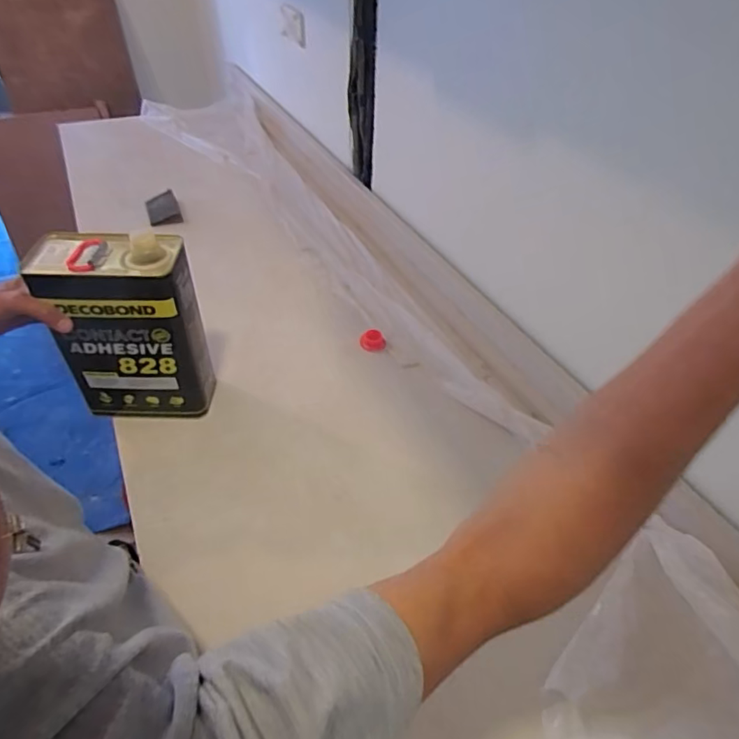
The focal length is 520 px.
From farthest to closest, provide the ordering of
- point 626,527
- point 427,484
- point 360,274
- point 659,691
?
point 360,274 > point 427,484 > point 659,691 > point 626,527

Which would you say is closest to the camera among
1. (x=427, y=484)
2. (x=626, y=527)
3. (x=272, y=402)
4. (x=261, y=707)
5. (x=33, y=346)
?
(x=261, y=707)

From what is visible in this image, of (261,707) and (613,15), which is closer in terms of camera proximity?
(261,707)

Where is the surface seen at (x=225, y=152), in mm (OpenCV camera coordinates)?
(-383, -578, 1369)

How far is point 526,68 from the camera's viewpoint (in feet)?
2.642

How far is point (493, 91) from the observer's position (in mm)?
861

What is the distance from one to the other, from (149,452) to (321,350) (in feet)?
1.006

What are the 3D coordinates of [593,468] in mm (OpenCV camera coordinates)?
(115, 51, 267)

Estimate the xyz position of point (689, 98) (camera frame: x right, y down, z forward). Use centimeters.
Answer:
(46.7, -39.6, 75.0)

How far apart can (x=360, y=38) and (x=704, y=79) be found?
57.2 centimetres

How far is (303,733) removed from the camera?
0.215 m

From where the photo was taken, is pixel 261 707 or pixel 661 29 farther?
pixel 661 29

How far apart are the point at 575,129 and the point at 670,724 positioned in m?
0.806

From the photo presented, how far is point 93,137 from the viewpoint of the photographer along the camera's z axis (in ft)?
5.134

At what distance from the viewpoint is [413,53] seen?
2.979 ft

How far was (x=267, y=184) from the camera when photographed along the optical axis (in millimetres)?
1289

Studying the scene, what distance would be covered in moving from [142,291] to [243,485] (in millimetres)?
279

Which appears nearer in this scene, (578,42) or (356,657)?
(356,657)

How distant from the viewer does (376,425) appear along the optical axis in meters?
0.756

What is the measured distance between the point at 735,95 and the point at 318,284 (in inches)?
27.64

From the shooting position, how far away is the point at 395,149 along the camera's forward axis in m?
1.040

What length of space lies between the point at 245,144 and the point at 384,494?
3.892ft

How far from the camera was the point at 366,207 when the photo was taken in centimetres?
111.2
